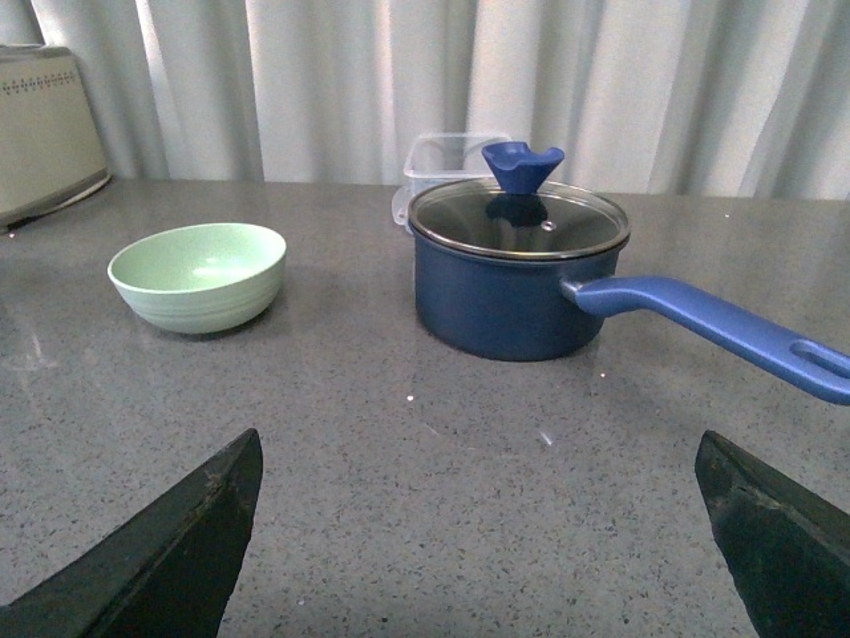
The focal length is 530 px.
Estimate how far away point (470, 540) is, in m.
0.259
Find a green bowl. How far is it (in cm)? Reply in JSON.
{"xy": [187, 278], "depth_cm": 46.7}
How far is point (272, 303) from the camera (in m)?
0.466
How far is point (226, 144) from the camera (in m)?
0.787
